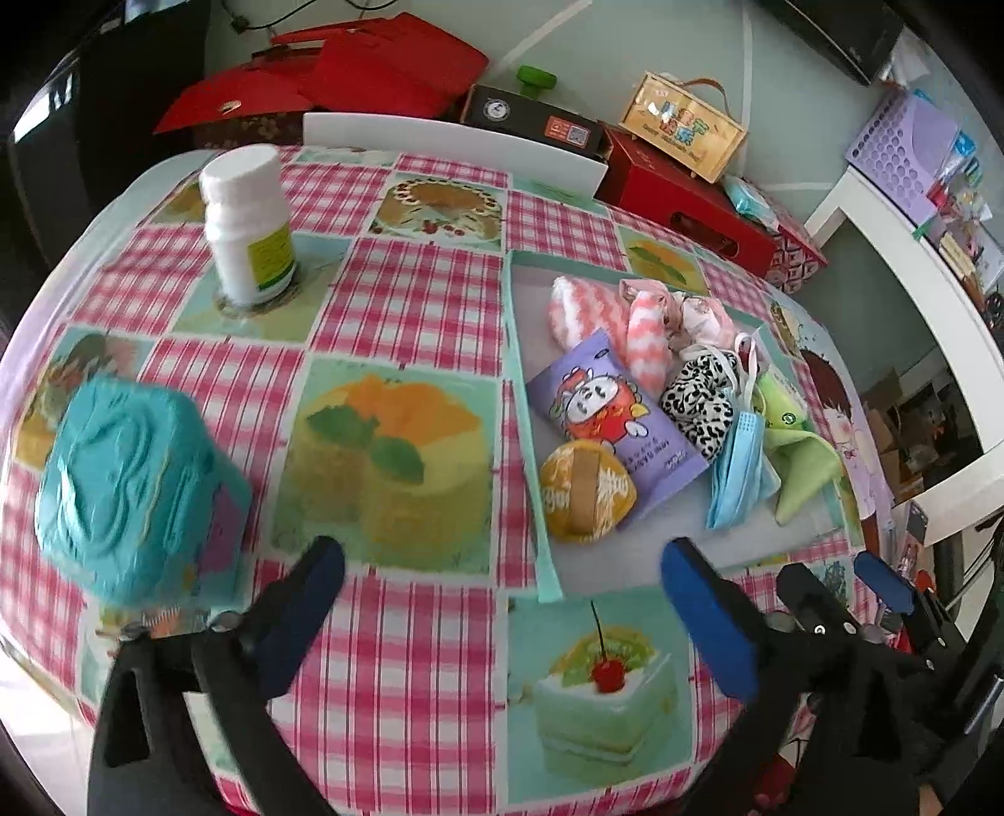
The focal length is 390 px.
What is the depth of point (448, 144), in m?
0.378
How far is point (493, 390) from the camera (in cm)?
23.3
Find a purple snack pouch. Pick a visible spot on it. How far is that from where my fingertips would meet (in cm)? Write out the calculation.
Where the fingertips would meet: at (499, 532), depth ≈ 13.1 cm
Purple snack pouch: at (587, 395), depth ≈ 20.7 cm
Ahead = object depth − fingertip depth = 20.7 − 13.1 = 7.6 cm
Right of the fingertips ≈ 4.8 cm
Down from the fingertips ≈ -5.5 cm
Distance = √(ahead² + right² + down²) = √(7.6² + 4.8² + (-5.5)²) = 10.5 cm
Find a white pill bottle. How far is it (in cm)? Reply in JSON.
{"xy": [249, 236], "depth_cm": 16.9}
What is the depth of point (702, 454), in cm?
19.9
